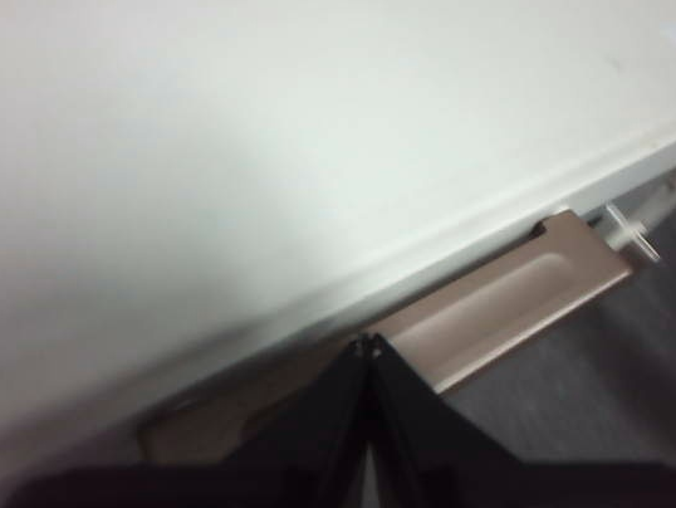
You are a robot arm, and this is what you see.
[request] Find the beige bar handle and give the pixel.
[reply] column 509, row 302
[request] Pixel column 465, row 120 and pixel column 625, row 438: distance? (in millimeters) A rough figure will do. Spell it out.
[reply] Two hundred fifty-seven millimetres.
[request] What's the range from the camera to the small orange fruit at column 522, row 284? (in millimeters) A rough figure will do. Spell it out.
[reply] Not visible.
